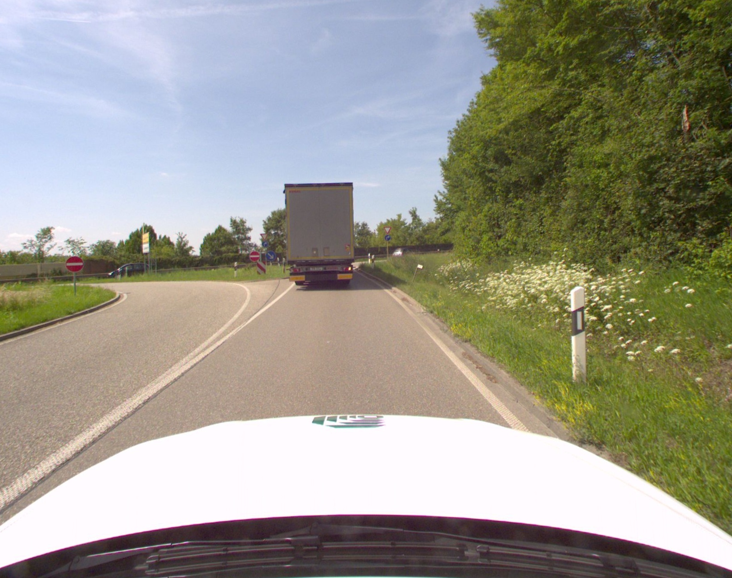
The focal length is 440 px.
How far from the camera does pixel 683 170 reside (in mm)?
7801

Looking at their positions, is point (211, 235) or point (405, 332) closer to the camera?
point (405, 332)

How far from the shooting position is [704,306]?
6.31 meters

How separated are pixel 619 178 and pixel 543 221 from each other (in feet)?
14.3

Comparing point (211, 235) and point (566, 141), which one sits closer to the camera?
point (566, 141)

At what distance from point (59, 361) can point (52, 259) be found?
177ft

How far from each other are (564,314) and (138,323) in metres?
8.87

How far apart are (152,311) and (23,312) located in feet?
10.4

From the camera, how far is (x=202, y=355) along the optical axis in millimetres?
6502

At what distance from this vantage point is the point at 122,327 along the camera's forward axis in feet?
30.4

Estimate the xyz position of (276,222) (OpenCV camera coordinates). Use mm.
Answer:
(-14443, -10514, 67955)

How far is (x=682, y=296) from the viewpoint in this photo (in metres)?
6.67

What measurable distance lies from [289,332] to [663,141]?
298 inches

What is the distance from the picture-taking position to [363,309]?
11355 millimetres

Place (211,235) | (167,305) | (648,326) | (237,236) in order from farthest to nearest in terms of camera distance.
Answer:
(211,235) > (237,236) > (167,305) > (648,326)

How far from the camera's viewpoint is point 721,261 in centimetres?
703

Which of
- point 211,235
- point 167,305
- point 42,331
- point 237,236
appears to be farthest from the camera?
point 211,235

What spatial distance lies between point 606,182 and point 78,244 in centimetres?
5759

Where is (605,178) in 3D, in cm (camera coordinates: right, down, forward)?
(570, -263, 1061)

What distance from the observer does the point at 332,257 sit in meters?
16.0

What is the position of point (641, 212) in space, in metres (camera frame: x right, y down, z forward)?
(5.21, -1.47, 8.54)

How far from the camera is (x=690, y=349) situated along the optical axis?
5.85 meters

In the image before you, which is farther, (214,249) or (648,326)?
(214,249)
